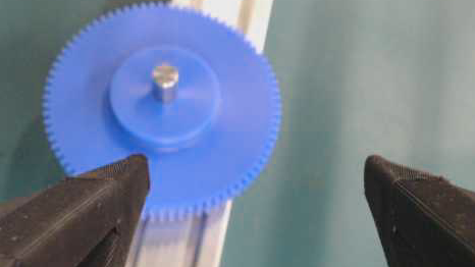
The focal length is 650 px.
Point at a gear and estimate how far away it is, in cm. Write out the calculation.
Position in the image: (157, 81)
Opposite edges: (62, 52), (264, 165)
Span in pixels = √((264 − 62)² + (165 − 52)²) = 231 px
True span ≈ 12.6 cm
Distance = focal length × true span / span in pixels = 650 × 12.6 / 231 = 35.5 cm
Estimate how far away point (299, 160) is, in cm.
39.9
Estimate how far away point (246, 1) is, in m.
0.42
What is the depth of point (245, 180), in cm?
34.2
